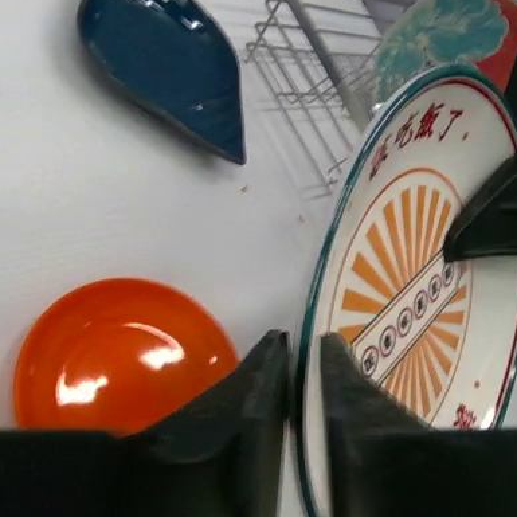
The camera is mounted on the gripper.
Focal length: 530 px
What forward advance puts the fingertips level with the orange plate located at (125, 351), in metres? Approximately 0.096m.
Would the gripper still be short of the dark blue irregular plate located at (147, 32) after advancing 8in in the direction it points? yes
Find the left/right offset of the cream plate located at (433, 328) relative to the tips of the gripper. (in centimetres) Probably 5.5cm right.
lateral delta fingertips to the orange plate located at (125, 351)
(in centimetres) About 12.3cm left.
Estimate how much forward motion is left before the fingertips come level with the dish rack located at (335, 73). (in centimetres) 35.7cm forward.
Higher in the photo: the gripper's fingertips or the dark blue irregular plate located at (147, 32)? In the photo, the dark blue irregular plate located at (147, 32) appears higher than the gripper's fingertips.
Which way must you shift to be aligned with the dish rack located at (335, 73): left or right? The answer is right.
